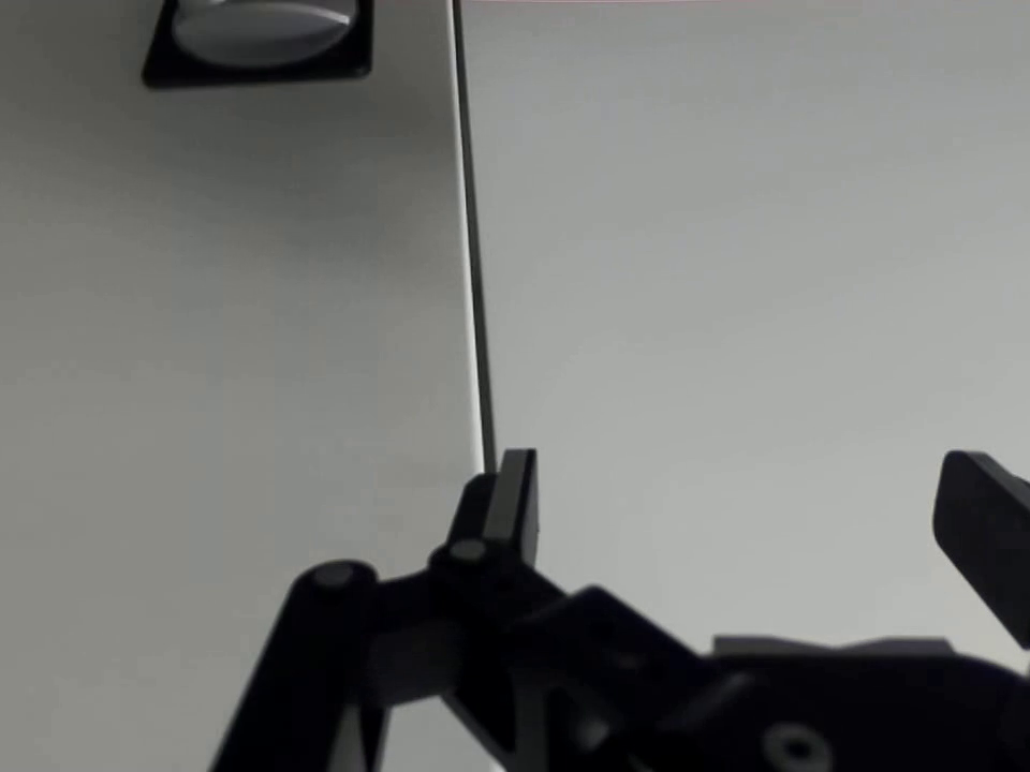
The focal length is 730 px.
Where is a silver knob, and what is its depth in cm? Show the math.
Pixel: (240, 33)
Edge pixels: (173, 34), (346, 34)
Size in pixels = 346 - 173 = 173 px
Actual size ~ 7.1 cm
Distance from the camera = focal length * actual size / size in pixels = 730 * 7.1 / 173 = 30.0 cm
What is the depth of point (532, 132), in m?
0.38
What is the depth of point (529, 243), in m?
0.34
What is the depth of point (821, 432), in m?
0.31
